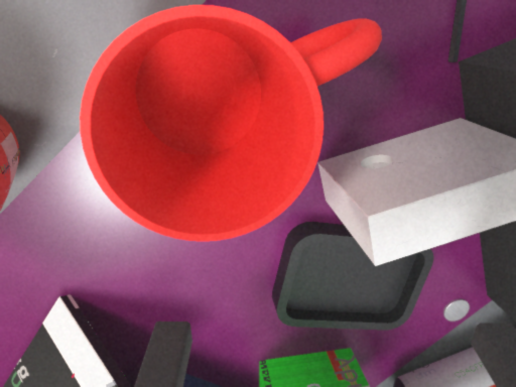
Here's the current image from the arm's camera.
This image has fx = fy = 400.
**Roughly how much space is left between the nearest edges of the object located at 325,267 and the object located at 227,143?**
approximately 57 millimetres

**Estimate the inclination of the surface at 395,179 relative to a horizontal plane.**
approximately 90 degrees

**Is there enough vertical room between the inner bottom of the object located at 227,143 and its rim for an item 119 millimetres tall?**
no

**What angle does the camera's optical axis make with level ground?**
approximately 64 degrees

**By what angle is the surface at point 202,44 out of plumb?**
approximately 90 degrees

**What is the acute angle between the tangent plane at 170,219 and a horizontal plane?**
approximately 89 degrees

